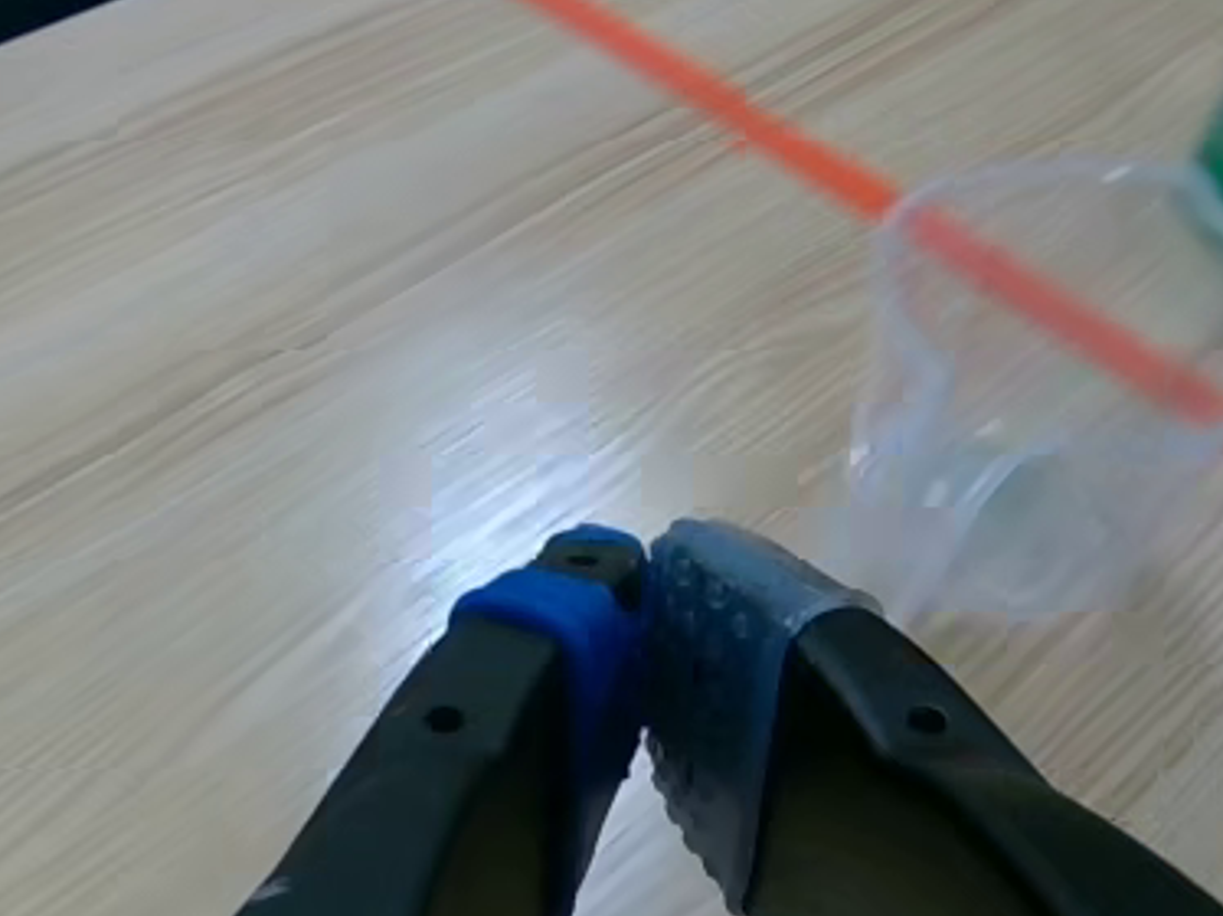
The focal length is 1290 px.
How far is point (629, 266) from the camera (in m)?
0.423
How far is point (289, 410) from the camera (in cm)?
38.5
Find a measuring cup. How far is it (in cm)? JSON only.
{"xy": [999, 407], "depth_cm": 37.4}
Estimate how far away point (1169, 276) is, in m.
0.319
